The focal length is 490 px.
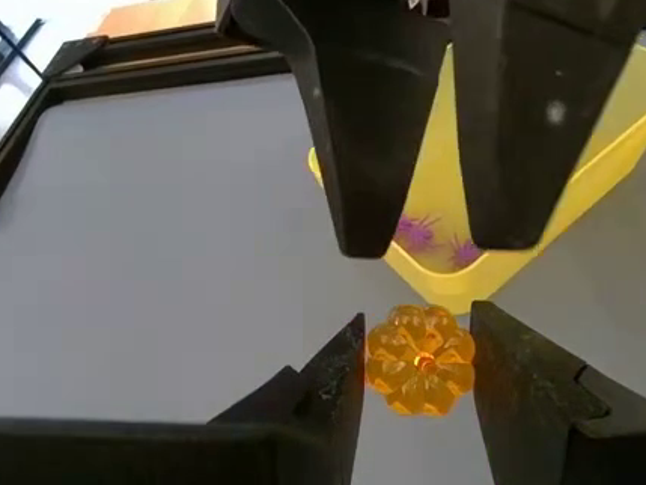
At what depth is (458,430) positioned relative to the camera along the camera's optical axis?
9.65 inches

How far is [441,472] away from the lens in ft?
0.777

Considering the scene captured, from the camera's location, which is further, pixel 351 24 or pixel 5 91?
pixel 5 91

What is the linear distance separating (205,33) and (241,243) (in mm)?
262

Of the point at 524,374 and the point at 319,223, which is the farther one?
the point at 319,223

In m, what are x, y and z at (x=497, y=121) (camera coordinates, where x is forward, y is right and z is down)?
(0.069, 0.025, -0.018)

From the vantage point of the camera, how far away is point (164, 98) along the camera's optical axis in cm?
48.0

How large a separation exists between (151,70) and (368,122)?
43.4 cm

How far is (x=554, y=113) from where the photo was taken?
0.071 m

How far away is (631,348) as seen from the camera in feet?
0.789

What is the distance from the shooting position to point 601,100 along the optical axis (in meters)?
0.073

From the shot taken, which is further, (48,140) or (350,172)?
(48,140)

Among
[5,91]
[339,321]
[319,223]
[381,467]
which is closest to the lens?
[381,467]

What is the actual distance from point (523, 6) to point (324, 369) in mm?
58

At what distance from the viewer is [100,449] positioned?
0.036 m

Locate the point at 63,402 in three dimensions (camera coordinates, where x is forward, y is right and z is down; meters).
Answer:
(0.326, -0.167, 0.104)

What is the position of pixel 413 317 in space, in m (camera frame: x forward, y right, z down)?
(0.100, 0.019, 0.015)

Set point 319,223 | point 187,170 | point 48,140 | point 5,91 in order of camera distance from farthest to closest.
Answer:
1. point 5,91
2. point 48,140
3. point 187,170
4. point 319,223

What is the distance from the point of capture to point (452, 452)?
0.789ft

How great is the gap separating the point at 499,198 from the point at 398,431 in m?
0.210

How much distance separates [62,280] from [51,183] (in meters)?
0.119

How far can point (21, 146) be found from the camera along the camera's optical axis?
49.4 cm

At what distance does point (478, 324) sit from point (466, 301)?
174 mm
